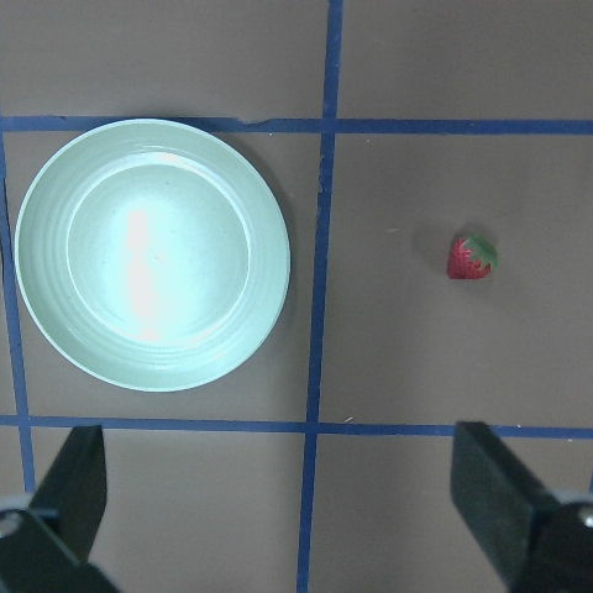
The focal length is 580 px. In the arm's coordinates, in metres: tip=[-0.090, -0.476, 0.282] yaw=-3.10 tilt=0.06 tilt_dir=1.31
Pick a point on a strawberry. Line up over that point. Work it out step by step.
Strawberry: pixel (475, 256)
Where the gripper would land: (266, 251)
Offset right in the picture ≈ 0.143 m
Offset up in the picture ≈ -0.002 m
Picture right, in the arm's axes = (cos(yaw), sin(yaw)) = (cos(-3.10), sin(-3.10)) = (-0.999, -0.042)
Picture up, in the arm's axes = (-sin(yaw), cos(yaw)) = (0.042, -0.999)
Move = offset right * picture right + offset up * picture up = 0.143 * (-0.999, -0.042) + (-0.002) * (0.042, -0.999) = (-0.143, -0.004) m
Target = tip + move = (-0.090, -0.476) + (-0.143, -0.004) = (-0.233, -0.480) m
Distance to move = sqrt((-0.143)^2 + (-0.004)^2) = 0.143 m
Lined up before the move (within 0.02 m)? 0.143 >= 0.02, so no
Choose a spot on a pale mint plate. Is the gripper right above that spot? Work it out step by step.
Pale mint plate: pixel (153, 243)
Where the gripper would land: (266, 251)
Offset right in the picture ≈ -0.083 m
Offset up in the picture ≈ 0.005 m
Picture right, in the arm's axes = (cos(yaw), sin(yaw)) = (cos(-3.10), sin(-3.10)) = (-0.999, -0.042)
Picture up, in the arm's axes = (-sin(yaw), cos(yaw)) = (0.042, -0.999)
Move = offset right * picture right + offset up * picture up = -0.083 * (-0.999, -0.042) + 0.005 * (0.042, -0.999) = (0.083, -0.002) m
Target = tip + move = (-0.090, -0.476) + (0.083, -0.002) = (-0.007, -0.478) m
Distance to move = sqrt(0.083^2 + (-0.002)^2) = 0.083 m
Lined up (within 0.02 m)? 0.083 >= 0.02, so no
